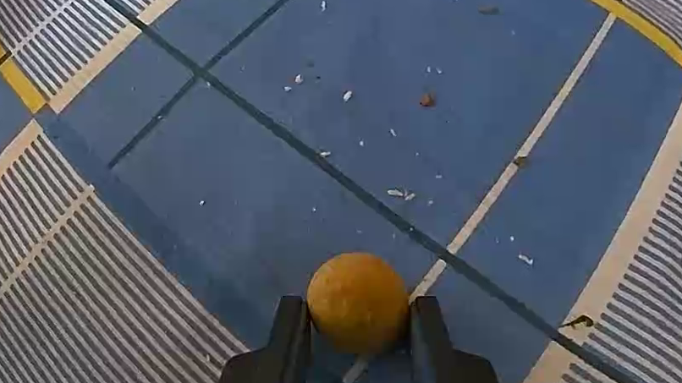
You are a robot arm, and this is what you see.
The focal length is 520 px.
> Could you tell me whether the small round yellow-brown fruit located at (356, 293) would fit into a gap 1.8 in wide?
yes
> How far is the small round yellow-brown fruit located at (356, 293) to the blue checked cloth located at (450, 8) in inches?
4.0 in
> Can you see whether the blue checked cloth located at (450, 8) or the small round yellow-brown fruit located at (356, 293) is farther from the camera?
the blue checked cloth
